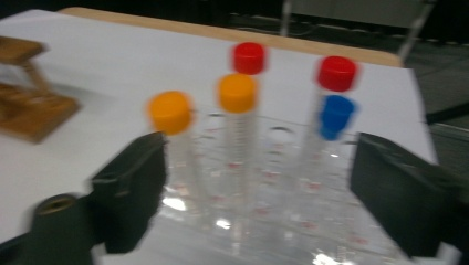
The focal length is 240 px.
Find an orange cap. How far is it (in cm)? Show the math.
Location: (169, 105)
Opposite edges: (151, 117), (190, 108)
Apparent size = √((190 - 151)² + (117 - 108)²) = 40 px
Actual size ≈ 1.7 cm
Depth = focal length × actual size / apparent size = 240 × 1.7 / 40 = 10.2 cm
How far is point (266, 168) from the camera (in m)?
0.23
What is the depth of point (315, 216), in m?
0.19
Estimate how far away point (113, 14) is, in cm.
59.2
